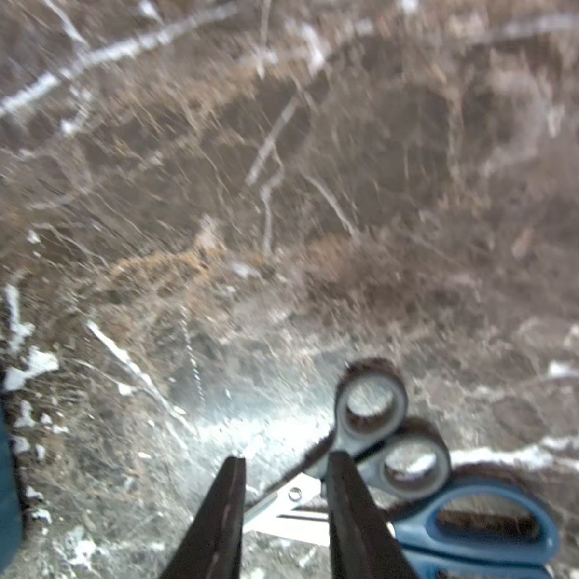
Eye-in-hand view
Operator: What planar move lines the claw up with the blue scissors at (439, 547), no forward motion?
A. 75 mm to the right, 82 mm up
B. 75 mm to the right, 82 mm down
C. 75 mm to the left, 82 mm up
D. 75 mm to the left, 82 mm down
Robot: B
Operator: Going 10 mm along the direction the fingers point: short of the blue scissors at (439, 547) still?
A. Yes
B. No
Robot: A
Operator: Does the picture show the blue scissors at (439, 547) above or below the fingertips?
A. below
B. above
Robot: A
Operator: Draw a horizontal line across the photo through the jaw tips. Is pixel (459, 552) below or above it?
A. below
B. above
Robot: A
